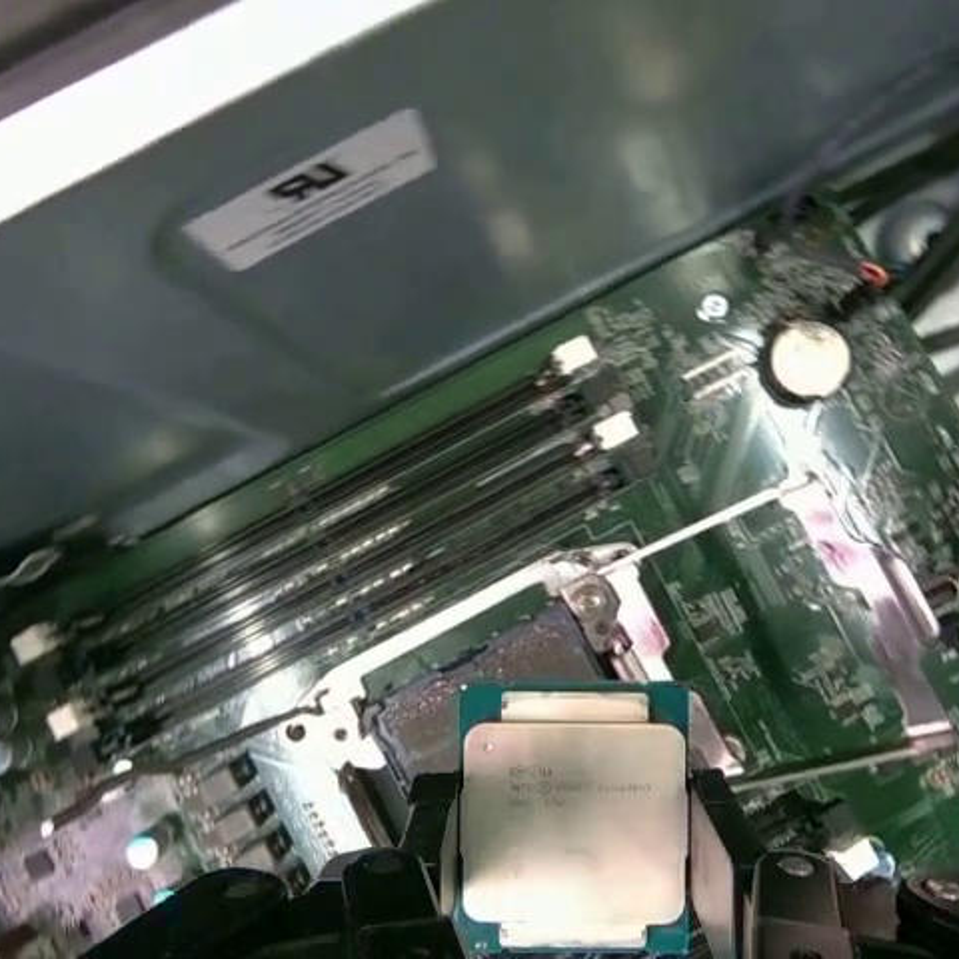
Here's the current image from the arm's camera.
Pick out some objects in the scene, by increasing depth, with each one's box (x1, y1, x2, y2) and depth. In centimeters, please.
- metal CPU socket: [460, 693, 689, 949], 14.8 cm
- black memory slot: [106, 448, 583, 707], 20.1 cm
- black cable: [40, 705, 324, 837], 20.2 cm
- black memory slot: [84, 418, 565, 671], 20.2 cm
- black memory slot: [94, 378, 559, 633], 20.3 cm

